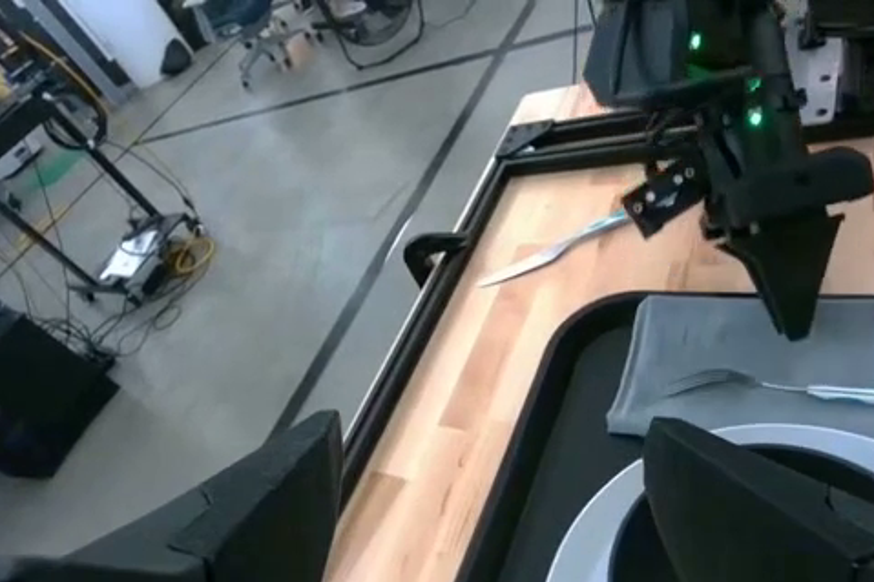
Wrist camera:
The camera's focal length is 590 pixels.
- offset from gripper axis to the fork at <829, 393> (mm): right: 240, then down: 109
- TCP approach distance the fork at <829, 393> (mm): 247
